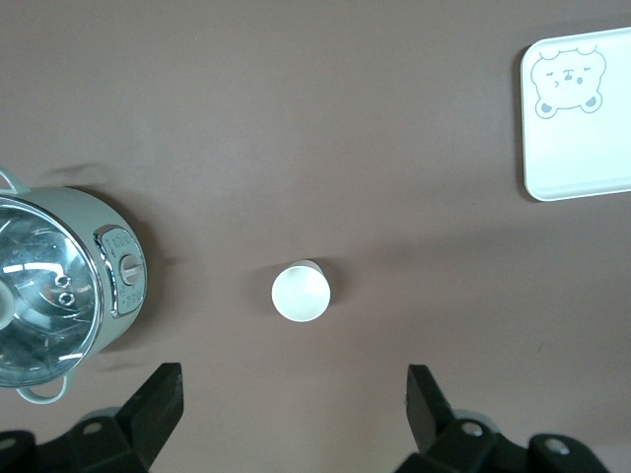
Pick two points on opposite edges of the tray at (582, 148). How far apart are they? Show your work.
Actual size: about 22.2 cm
Edges: (575, 34), (575, 197)
Size in the image = 197 - 34 = 163 px
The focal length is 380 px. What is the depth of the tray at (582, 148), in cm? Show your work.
Depth = focal length * actual size / size in the image = 380 * 22.2 / 163 = 51.8 cm
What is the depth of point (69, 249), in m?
0.500
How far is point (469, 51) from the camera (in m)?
0.527
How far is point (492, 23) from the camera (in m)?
0.520
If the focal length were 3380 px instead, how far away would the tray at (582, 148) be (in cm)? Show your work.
Depth = focal length * actual size / size in the image = 3380 * 22.2 / 163 = 460.3 cm
